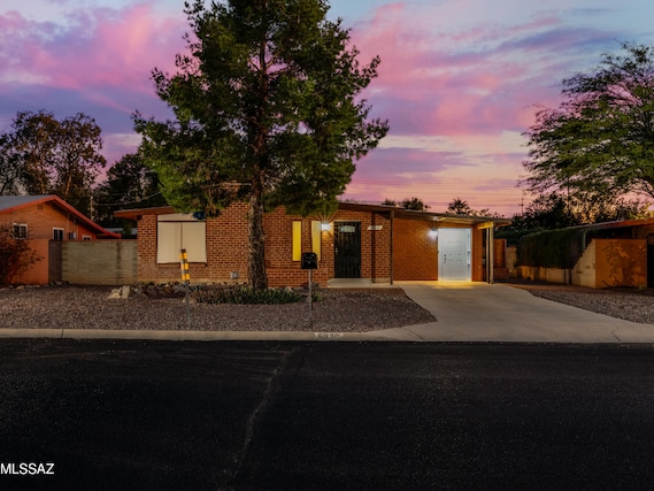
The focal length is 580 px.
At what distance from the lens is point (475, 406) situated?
594 centimetres

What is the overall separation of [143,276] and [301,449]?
18.4 metres

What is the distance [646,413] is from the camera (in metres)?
5.74

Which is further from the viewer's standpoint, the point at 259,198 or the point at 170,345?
the point at 259,198

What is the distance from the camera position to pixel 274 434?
5.02 meters

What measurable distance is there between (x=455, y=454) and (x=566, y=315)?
31.8 ft

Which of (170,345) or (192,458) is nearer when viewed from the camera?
(192,458)

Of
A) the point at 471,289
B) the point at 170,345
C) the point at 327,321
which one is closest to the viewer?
the point at 170,345

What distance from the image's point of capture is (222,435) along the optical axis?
16.3 feet

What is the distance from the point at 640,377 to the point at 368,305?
784 cm

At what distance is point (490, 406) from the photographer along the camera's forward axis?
5953 millimetres

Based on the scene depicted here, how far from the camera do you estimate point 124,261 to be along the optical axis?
22.8 meters

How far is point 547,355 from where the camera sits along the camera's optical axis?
8992 mm

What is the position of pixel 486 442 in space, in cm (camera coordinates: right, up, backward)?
(133, -164, -484)

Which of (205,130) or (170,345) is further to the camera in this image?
(205,130)

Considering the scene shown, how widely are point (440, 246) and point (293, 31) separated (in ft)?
40.1

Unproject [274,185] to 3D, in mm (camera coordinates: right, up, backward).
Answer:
(-1528, 1727, -16690)

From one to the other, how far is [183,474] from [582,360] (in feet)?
21.6

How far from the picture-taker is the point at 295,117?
14353 mm

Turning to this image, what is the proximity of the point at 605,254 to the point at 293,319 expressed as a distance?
15.8 meters

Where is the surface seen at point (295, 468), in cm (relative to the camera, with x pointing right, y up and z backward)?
(-23, -163, -422)

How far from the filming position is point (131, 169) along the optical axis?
2603 inches

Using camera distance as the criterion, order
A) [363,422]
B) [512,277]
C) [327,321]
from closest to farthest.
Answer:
1. [363,422]
2. [327,321]
3. [512,277]
